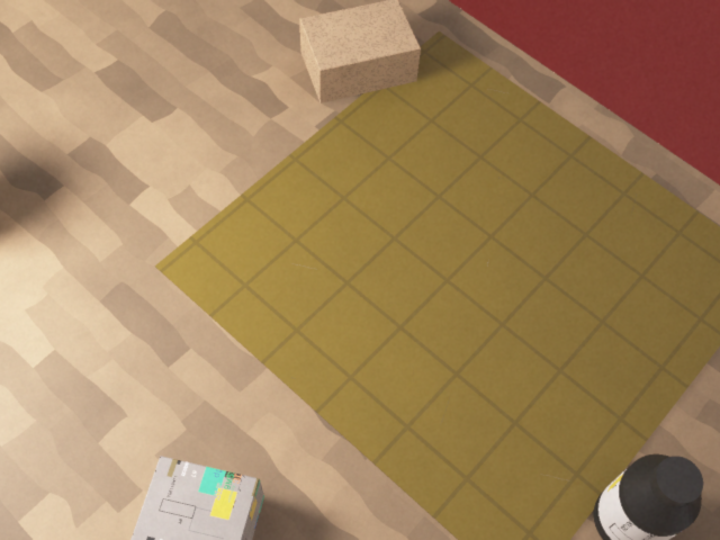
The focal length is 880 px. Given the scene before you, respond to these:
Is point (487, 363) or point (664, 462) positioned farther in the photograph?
point (487, 363)

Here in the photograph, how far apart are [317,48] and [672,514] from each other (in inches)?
19.21

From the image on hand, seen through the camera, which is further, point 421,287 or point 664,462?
point 421,287

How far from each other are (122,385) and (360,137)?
30.3 centimetres

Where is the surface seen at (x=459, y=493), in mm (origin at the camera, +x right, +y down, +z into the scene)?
(74, 166, 651)

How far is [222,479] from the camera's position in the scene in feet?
1.979

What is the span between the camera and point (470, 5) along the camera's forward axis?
5.879 feet

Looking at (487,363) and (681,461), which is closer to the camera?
(681,461)

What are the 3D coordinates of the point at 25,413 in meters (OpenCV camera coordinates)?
(-0.252, 0.108, 0.674)

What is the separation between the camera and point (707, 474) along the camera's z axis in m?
0.664

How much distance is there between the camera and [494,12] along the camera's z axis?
1.784 metres

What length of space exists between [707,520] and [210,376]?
39.1 cm

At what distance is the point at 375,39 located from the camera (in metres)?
0.800

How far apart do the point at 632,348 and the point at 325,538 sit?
0.949ft

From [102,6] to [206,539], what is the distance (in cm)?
54.4

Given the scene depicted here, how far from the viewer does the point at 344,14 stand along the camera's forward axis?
0.814 meters

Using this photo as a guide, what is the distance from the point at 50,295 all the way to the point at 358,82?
32.8 centimetres

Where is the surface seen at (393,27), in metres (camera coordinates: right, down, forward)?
(0.031, -0.223, 0.808)

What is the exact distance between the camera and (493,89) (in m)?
0.836

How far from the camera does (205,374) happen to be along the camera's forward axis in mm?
692

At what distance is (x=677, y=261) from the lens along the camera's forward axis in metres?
0.752
